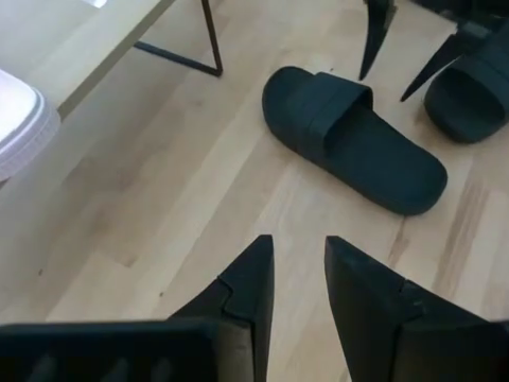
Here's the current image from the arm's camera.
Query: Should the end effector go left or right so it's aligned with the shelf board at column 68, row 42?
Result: Confirmed: left.
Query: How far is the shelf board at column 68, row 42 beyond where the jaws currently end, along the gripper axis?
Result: 9.2 inches forward.
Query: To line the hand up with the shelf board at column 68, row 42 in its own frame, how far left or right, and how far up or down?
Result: Move 7.6 inches left and 3.1 inches up.
